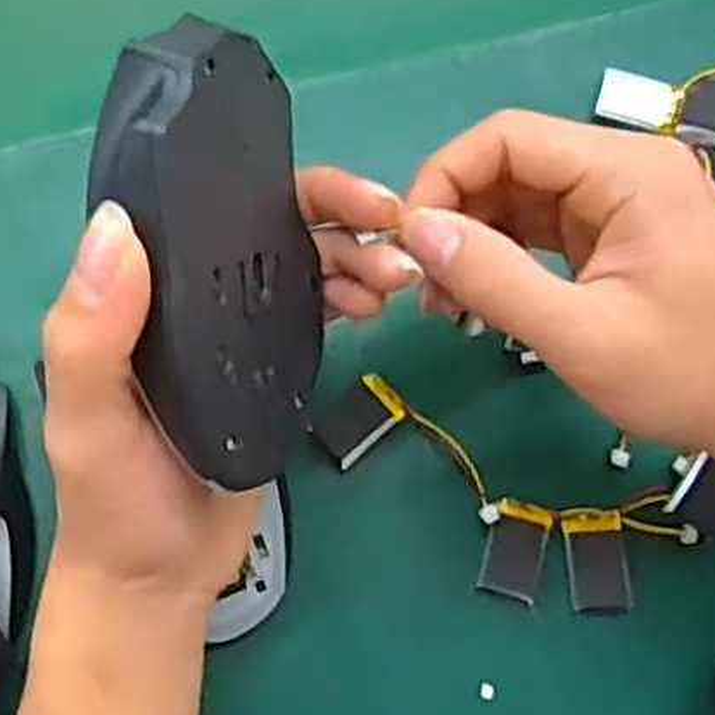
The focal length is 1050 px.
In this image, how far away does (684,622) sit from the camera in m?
0.374

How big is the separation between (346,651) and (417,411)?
0.287ft

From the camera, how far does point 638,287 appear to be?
27.8 cm

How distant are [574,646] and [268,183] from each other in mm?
199

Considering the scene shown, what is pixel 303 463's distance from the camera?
1.235 ft

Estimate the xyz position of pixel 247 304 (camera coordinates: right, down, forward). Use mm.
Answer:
(-28, -14, 262)

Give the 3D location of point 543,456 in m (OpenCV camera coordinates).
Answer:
(0.066, 0.035, 0.387)

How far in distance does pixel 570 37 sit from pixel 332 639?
251mm

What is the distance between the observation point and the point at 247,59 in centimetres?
26.0

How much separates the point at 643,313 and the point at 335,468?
13.9cm

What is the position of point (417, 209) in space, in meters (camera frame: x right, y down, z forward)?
(0.016, -0.041, 0.291)

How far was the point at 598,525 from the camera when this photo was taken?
37.7 centimetres

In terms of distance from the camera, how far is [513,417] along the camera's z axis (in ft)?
1.259

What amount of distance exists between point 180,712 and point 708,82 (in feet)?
0.981

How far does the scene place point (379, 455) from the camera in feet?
1.242

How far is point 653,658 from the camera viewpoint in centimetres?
37.2

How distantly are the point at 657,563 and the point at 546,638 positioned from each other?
4.7 cm

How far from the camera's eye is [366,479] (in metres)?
0.377
